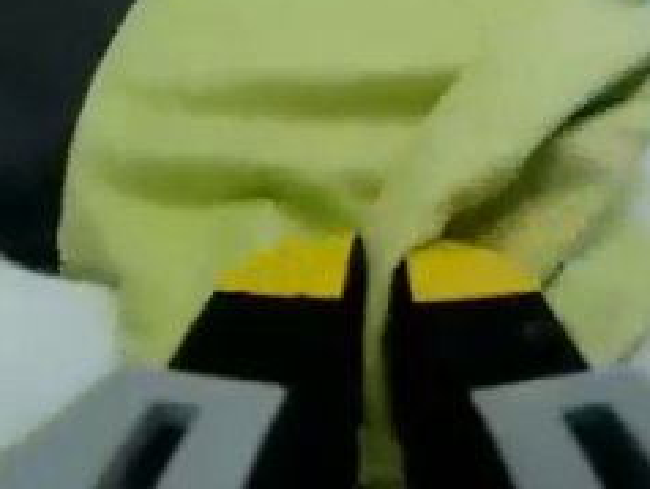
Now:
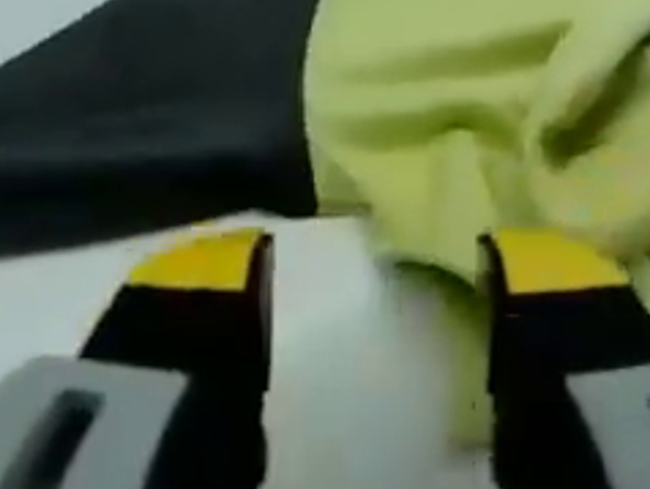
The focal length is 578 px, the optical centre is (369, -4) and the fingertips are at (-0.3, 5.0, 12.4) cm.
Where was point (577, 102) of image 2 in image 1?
[462, 193]
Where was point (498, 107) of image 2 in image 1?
[325, 180]
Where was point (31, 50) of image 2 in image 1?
out of view
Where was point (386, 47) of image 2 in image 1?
[212, 65]
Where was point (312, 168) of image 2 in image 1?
[61, 211]
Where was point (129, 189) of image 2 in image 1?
out of view
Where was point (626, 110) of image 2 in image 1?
[520, 217]
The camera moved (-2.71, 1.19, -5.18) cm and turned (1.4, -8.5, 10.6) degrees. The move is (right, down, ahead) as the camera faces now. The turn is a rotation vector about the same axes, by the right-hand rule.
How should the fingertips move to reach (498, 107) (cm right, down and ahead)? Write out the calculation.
Same point in image 1: (325, 180)
Lens distortion: small
Corrected for the turn = (325, 180) rotated by (-1.4, 8.5, -10.6) degrees = (447, 193)
Parallax in y = 193 - 107 = 86 px
Pixels from centre = 193 - (-4) = 197 px
Depth = (focal length * move down - pixels from centre * move ahead) / parallax = (578 * 1.19 - 197 * (-5.18)) / 86 = (687.82 - (-1020.46)) / 86 = 1708.28 / 86 = 19.9 cm
Right of the camera ~ 4.6 cm
Down from the camera ~ 4.0 cm
Offset = (right, down, depth) - fingertips = (4.6, 4.0, 19.9) - (-0.3, 5.0, 12.4) = (4.9, -1.0, 7.5) cm
If I closed now, would that point be between the fingertips? no
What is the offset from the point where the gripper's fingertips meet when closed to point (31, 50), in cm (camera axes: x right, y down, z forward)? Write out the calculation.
Same point in image 1: out of view, so can't triangulate
Depth ~ 21.6 cm
Right of the camera ~ -14.4 cm
Down from the camera ~ 2.3 cm
Offset = (right, down, depth) - fingertips = (-14.4, 2.3, 21.6) - (-0.3, 5.0, 12.4) = (-14.1, -2.7, 9.2) cm
If I closed now, would that point be between the fingertips? no
